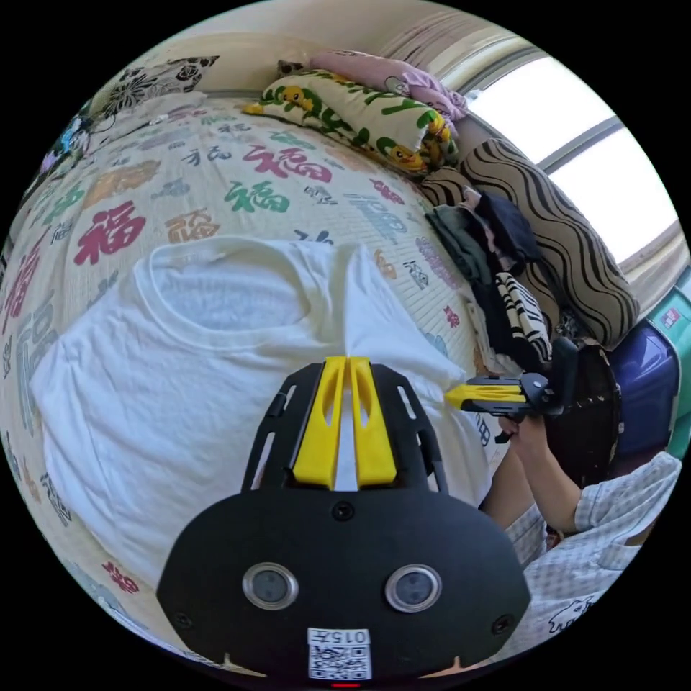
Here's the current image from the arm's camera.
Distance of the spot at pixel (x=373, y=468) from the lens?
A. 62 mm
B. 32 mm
A.

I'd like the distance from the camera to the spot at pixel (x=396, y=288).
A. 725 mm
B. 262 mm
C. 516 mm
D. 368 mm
D.

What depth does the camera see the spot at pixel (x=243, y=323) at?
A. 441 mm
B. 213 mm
B.

